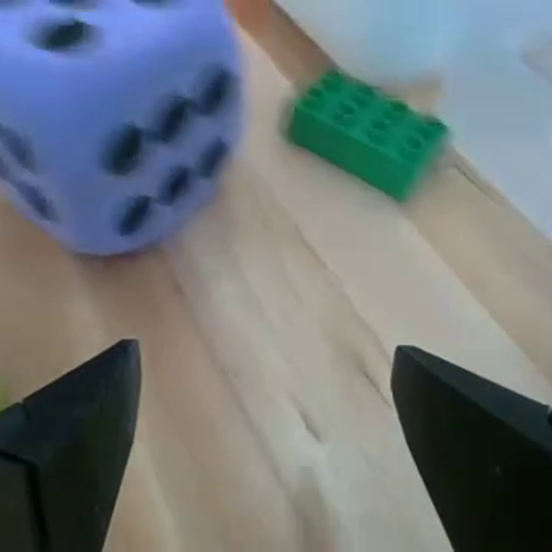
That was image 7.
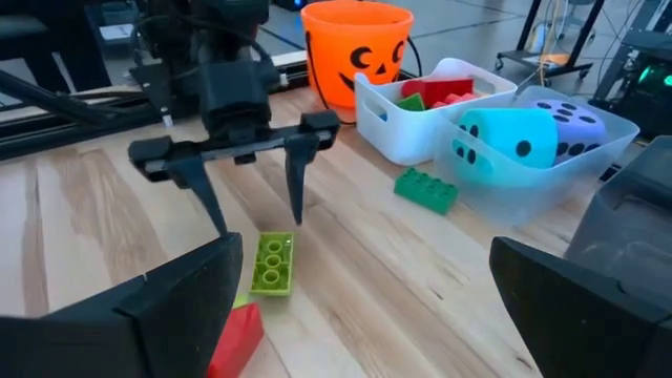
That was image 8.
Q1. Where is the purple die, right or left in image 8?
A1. right

